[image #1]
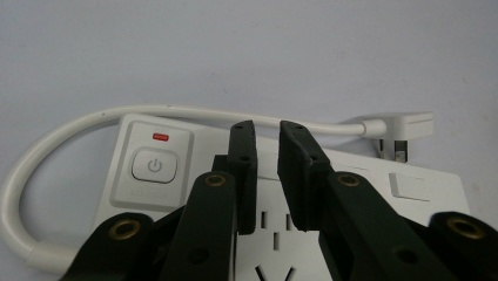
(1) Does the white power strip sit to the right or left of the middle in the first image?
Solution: left
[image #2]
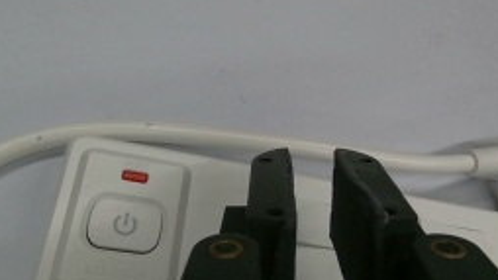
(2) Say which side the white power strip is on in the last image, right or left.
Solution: left
